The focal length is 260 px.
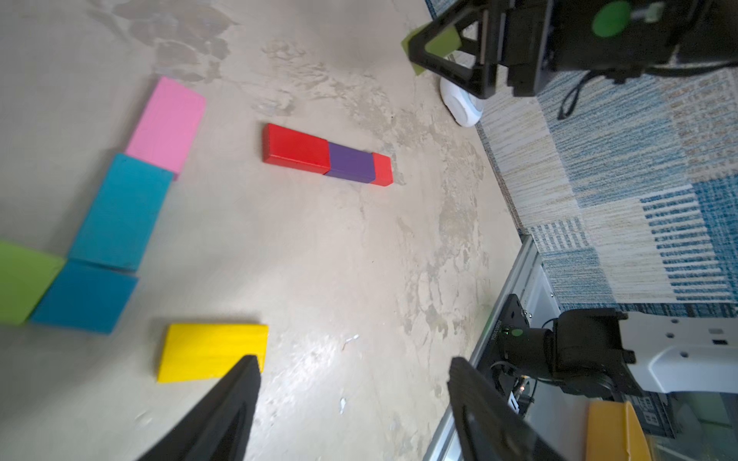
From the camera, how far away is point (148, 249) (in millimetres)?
157

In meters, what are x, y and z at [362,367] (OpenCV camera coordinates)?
(0.005, 0.124, 0.238)

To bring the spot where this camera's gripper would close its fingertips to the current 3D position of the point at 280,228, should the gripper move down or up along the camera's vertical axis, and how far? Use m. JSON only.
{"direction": "up", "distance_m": 0.047}

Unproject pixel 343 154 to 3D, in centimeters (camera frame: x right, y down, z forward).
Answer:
(-1.4, -6.6, 26.2)

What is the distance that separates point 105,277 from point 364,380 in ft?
0.669

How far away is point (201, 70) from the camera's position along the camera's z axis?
201 millimetres

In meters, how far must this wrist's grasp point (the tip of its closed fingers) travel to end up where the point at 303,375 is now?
0.130

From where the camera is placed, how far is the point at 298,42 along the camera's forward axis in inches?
10.68

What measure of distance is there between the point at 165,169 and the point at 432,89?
0.428 meters

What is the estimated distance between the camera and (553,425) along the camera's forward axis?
1.527ft

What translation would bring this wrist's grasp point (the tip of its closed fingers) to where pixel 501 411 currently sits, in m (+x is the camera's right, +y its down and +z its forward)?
(0.037, -0.005, -0.028)

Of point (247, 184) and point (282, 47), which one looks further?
point (282, 47)

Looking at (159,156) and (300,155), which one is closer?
(159,156)

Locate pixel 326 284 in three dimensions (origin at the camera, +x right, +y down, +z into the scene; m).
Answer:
(-0.028, 0.051, 0.231)

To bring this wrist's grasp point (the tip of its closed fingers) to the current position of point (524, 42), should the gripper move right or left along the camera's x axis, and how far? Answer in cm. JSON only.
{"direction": "right", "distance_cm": 10.5}

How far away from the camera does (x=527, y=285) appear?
0.520 m

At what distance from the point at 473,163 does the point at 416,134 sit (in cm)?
17.3

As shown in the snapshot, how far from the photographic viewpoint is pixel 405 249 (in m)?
0.312

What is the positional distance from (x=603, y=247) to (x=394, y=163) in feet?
1.690

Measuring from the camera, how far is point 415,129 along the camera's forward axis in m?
0.383

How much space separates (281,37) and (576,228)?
643 mm

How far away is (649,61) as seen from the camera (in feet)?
0.484

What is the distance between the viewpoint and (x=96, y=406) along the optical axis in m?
0.131

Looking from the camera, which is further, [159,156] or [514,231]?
[514,231]

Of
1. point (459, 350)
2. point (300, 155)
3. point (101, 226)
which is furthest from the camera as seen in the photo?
point (459, 350)

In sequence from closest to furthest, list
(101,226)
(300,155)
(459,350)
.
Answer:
(101,226) → (300,155) → (459,350)
